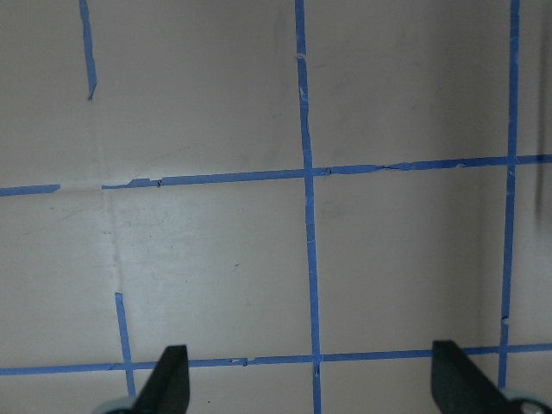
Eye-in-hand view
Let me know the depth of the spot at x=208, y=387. 529 mm
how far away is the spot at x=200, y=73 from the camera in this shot 462 mm
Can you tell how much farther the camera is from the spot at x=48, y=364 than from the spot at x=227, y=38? 74 mm
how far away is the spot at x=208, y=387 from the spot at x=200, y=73 398 mm
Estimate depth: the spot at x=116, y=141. 478 mm
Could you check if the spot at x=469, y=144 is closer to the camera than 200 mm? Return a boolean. False
